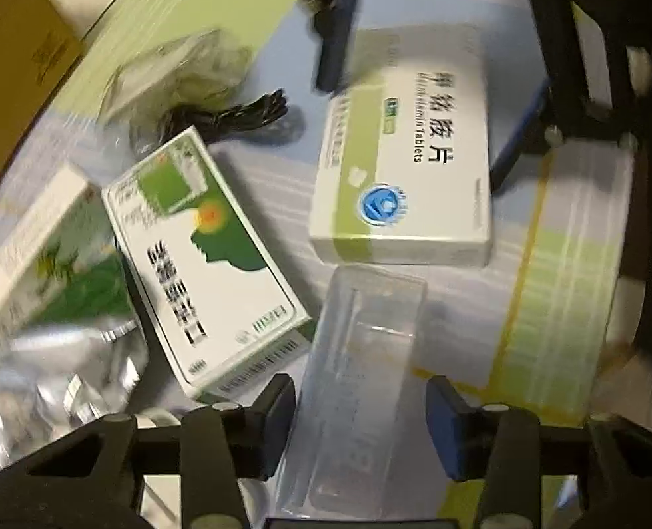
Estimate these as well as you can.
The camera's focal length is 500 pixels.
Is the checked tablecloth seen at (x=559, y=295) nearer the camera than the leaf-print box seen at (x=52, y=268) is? Yes
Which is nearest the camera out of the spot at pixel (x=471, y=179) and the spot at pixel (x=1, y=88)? The spot at pixel (x=471, y=179)
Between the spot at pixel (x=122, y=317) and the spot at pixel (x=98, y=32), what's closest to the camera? The spot at pixel (x=122, y=317)
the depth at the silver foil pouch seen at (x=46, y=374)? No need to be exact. 6 inches
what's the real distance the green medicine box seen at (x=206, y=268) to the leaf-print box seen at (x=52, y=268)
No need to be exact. 3 inches
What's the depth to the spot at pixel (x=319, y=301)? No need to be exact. 8 inches
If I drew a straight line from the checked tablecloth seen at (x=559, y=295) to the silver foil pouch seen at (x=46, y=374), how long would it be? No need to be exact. 8 inches
